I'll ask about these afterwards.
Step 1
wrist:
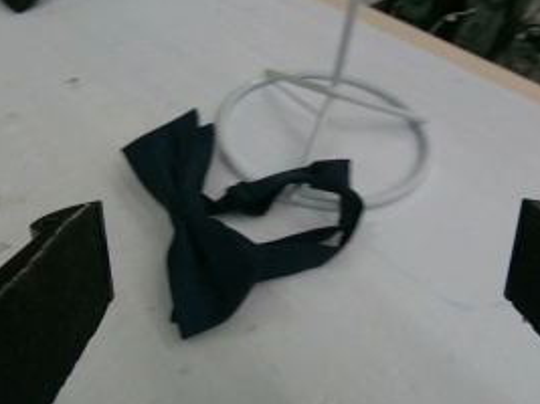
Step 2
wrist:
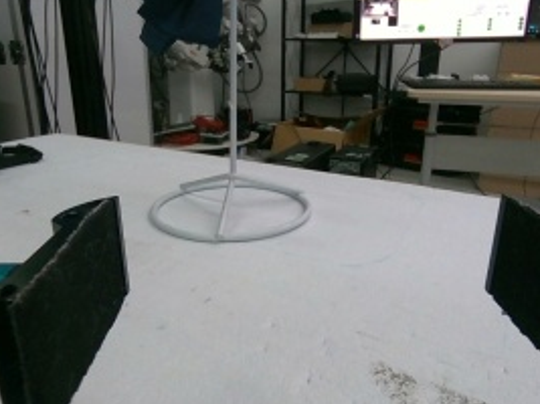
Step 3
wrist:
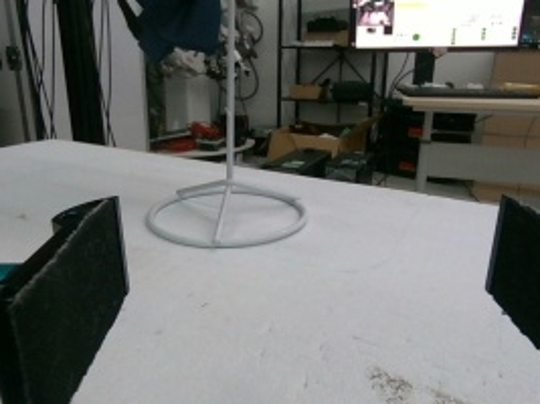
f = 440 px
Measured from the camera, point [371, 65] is 2879 millimetres away.
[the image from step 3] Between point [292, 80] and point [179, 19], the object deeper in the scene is point [292, 80].
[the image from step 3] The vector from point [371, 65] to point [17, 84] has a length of 2068 millimetres.
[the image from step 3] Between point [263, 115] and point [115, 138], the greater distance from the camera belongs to point [263, 115].
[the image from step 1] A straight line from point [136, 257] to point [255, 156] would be 96 millimetres long.
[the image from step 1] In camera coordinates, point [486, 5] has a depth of 1456 millimetres.
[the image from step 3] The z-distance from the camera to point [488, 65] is 2674 millimetres.
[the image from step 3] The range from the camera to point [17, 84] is 2102 millimetres.
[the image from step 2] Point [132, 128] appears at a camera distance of 2531 millimetres.
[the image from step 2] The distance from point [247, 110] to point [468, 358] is 3398 millimetres.
